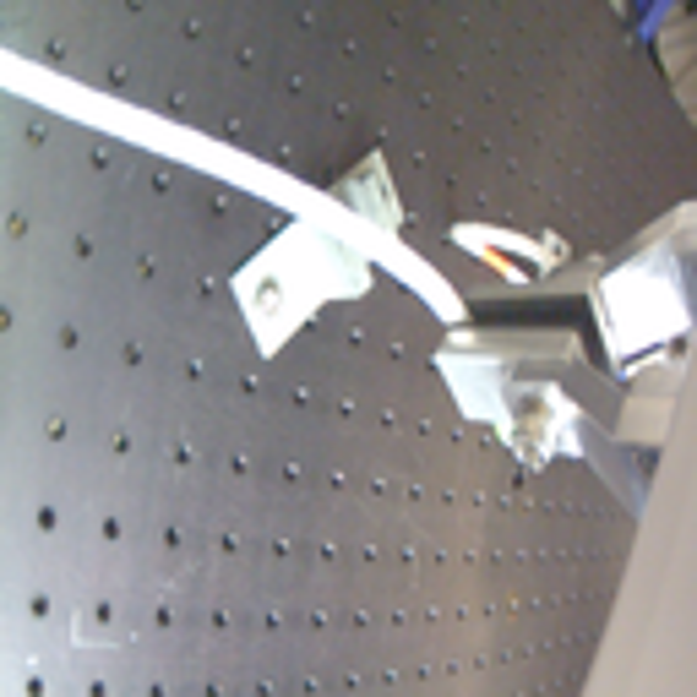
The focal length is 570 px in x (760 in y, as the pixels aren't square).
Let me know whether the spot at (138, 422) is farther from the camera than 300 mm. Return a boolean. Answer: false
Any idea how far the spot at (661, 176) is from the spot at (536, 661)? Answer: 342 mm
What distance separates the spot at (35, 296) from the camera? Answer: 177 mm
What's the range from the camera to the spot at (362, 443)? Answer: 262 mm
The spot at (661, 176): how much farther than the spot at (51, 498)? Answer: 286 mm
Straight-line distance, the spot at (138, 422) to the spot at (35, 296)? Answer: 51 mm
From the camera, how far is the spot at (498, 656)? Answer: 329 mm
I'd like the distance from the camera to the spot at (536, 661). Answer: 355 mm
